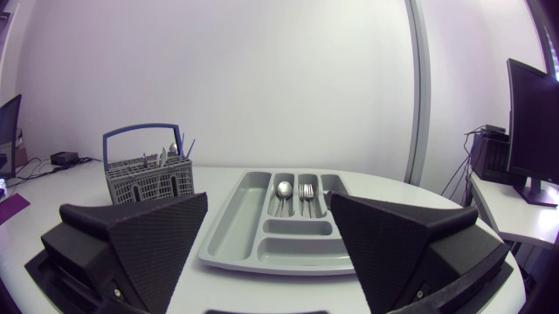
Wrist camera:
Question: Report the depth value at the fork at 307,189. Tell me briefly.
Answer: Maybe 0.552 m.

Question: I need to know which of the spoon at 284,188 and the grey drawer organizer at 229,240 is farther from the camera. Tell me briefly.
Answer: That would be the spoon.

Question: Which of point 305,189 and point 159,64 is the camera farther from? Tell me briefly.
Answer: Point 159,64.

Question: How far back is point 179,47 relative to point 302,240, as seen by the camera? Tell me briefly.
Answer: Around 0.399 m deeper.

